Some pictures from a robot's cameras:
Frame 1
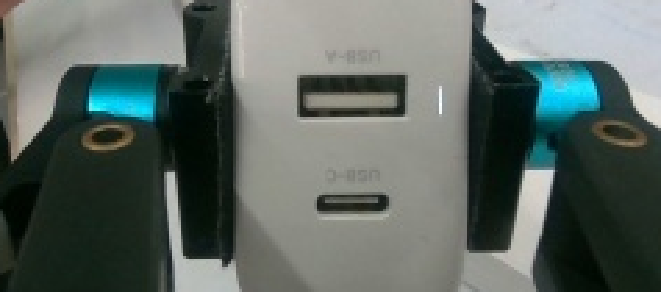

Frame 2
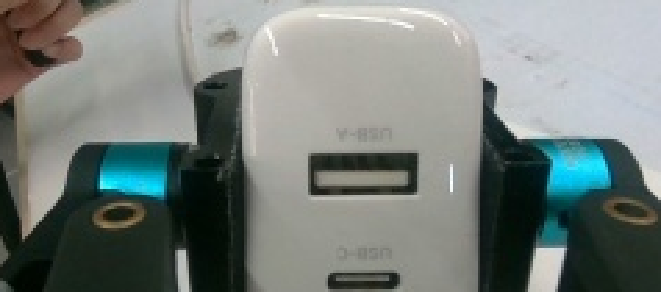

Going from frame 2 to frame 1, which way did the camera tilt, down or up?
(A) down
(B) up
A
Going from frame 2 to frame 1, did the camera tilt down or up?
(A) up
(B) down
B
